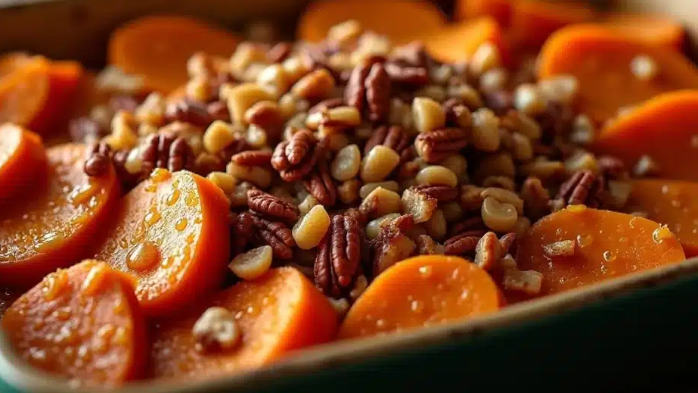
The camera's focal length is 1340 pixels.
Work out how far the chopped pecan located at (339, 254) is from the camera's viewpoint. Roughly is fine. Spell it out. Thirty-nine centimetres
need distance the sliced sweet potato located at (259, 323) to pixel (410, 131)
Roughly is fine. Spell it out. Ten centimetres
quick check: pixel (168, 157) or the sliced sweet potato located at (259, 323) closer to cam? The sliced sweet potato located at (259, 323)
